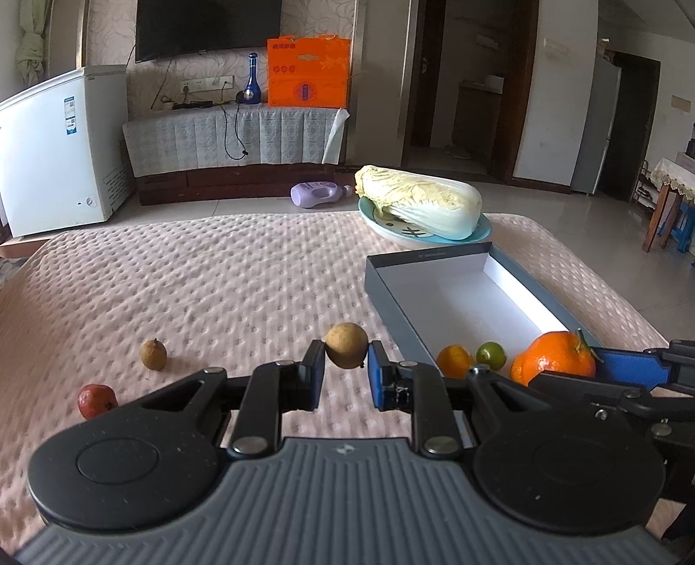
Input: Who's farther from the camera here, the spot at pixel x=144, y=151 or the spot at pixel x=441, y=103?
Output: the spot at pixel x=441, y=103
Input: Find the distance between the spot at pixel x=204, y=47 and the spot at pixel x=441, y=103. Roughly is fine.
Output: 2.5 m
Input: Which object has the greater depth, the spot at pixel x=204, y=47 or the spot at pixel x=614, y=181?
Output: the spot at pixel x=614, y=181
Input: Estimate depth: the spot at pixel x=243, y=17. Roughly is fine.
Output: 1.4 m
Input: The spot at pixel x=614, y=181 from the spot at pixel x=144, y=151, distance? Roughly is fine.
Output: 4.5 m
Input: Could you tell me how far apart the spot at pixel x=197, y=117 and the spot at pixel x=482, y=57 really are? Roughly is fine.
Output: 3.0 m
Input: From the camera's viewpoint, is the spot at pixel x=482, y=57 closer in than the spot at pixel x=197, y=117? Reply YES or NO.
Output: NO
